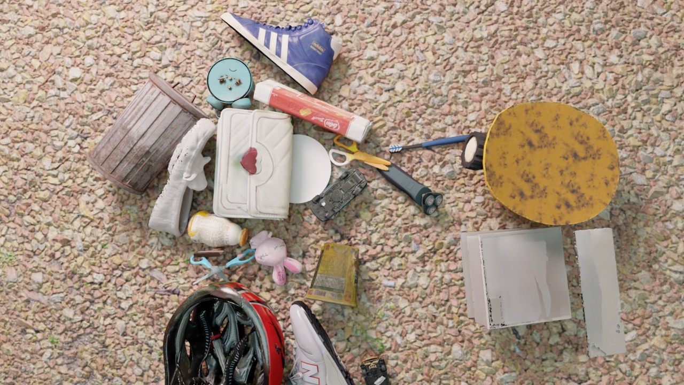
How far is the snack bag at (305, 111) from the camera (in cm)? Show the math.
Edge pixels: (255, 86), (367, 133)
Real size across the line of sight ≈ 23.1 cm
Apparent size = √((367 - 255)² + (133 - 86)²) = 121 px
Focal length ≈ 490 px
Distance from the camera = focal length × real size / apparent size = 490 × 23.1 / 121 = 93.5 cm
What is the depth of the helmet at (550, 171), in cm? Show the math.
Edge pixels: (482, 163), (619, 163)
Real size across the line of sight ≈ 24.5 cm
Apparent size = 619 - 482 = 137 px
Distance from the camera = focal length × real size / apparent size = 490 × 24.5 / 137 = 87.6 cm
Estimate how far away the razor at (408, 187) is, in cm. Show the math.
Edge pixels: (387, 165), (437, 208)
Real size across the line of sight ≈ 12.4 cm
Apparent size = √((437 - 387)² + (208 - 165)²) = 66 px
Distance from the camera = focal length × real size / apparent size = 490 × 12.4 / 66 = 92.1 cm
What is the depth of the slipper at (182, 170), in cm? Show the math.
Edge pixels: (207, 118), (167, 232)
Real size across the line of sight ≈ 22.4 cm
Apparent size = √((207 - 167)² + (232 - 118)²) = 121 px
Distance from the camera = focal length × real size / apparent size = 490 × 22.4 / 121 = 90.7 cm
